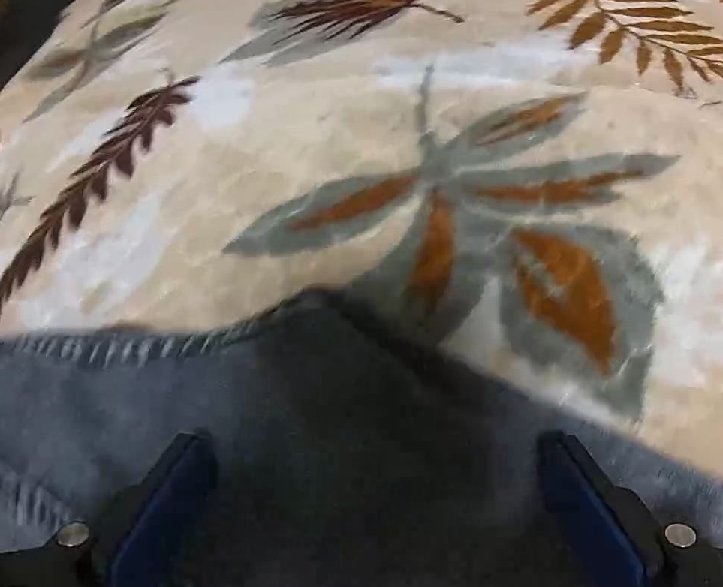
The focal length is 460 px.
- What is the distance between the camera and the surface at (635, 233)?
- ~5.4 inches
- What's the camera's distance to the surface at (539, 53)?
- ~7.4 inches
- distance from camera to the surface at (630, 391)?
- ~4.5 inches
